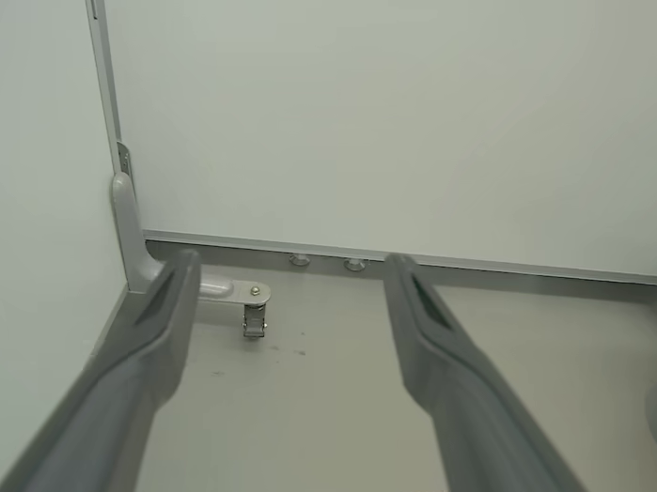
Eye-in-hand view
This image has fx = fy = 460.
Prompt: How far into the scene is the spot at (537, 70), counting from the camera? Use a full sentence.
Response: In camera coordinates, the spot at (537, 70) has a depth of 62.4 centimetres.

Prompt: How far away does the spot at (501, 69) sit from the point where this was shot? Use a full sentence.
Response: The distance from the camera to the spot at (501, 69) is 62.1 centimetres.

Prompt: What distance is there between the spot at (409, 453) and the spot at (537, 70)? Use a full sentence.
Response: The estimated distance from the spot at (537, 70) to the spot at (409, 453) is 52.0 centimetres.

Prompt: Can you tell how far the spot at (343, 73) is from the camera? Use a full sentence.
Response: From where the picture was taken, the spot at (343, 73) is about 61.0 centimetres away.

